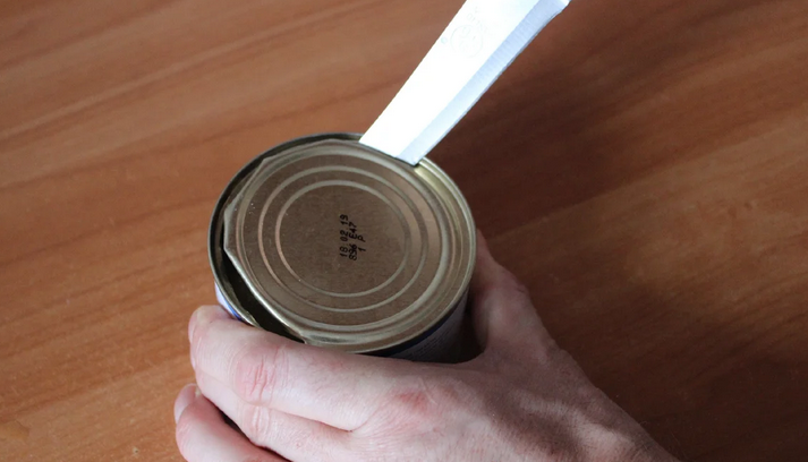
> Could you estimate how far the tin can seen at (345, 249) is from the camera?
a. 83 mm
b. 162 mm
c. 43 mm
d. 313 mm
d.
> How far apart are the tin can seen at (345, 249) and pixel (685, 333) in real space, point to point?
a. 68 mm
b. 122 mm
b.
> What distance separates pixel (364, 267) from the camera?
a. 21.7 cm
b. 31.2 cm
b.
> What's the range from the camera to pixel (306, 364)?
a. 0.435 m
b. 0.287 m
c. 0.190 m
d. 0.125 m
b.
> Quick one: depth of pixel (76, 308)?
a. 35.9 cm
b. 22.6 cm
a.
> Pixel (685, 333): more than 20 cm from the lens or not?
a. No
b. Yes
b.
